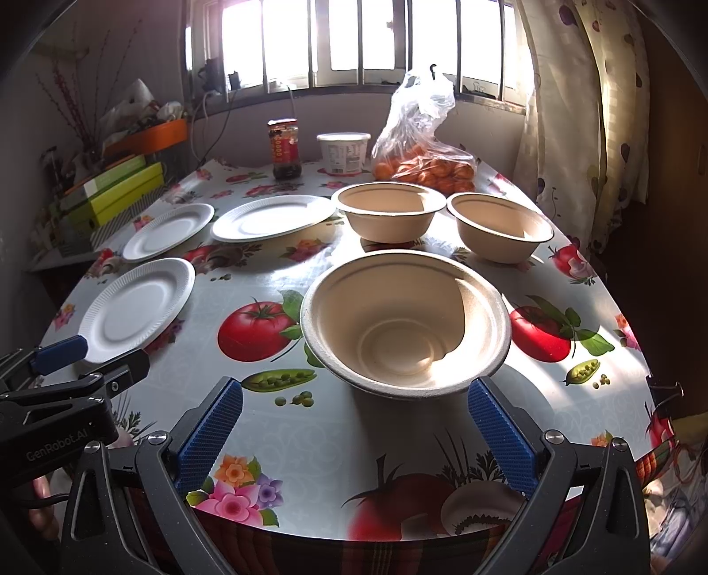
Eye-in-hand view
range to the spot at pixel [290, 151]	514 mm
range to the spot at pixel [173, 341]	205 mm
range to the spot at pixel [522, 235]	294 mm
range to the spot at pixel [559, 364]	174 mm
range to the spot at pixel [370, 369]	185 mm
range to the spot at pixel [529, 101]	487 mm
